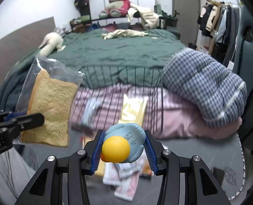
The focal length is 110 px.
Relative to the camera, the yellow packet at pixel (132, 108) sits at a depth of 35.7 centimeters.
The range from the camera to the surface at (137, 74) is 45.2 centimeters.
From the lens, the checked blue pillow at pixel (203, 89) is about 28.6 centimeters away.
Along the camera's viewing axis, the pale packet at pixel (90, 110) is 35.0 centimeters out.
